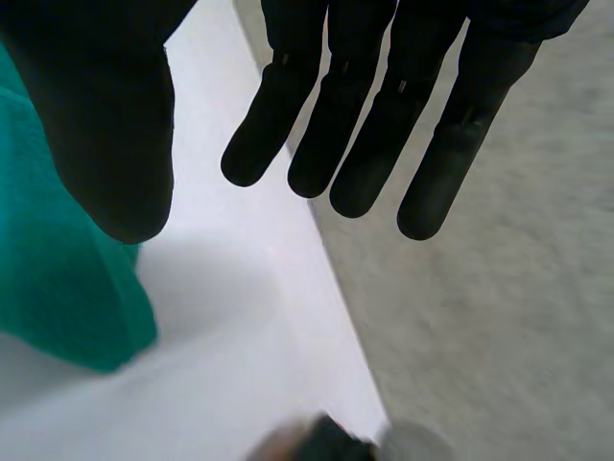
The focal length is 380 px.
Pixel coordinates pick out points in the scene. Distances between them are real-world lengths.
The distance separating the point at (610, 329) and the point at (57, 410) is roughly 22.2 in.
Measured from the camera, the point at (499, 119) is 19.7 in away.
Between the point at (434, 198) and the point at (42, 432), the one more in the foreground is the point at (434, 198).
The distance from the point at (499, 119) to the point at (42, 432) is 22.1 in.
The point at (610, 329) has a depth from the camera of 17.7 in.
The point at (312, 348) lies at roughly 18.6 in from the camera.
